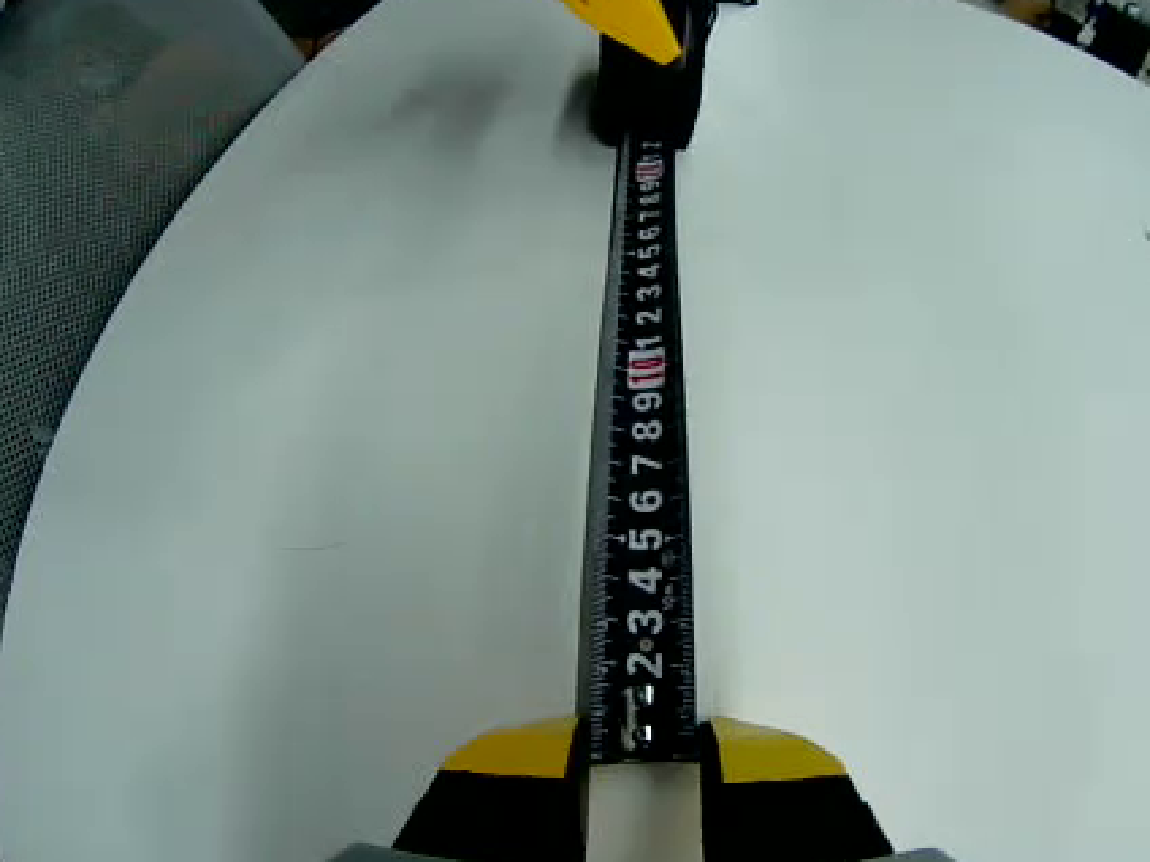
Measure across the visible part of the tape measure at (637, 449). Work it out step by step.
Physical span ≈ 2.3 cm
Opposite edges: (595, 449), (684, 449)
Apparent span = 684 - 595 = 89 px
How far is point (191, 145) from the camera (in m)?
0.252
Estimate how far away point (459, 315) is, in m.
0.183
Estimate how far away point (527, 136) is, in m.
0.235
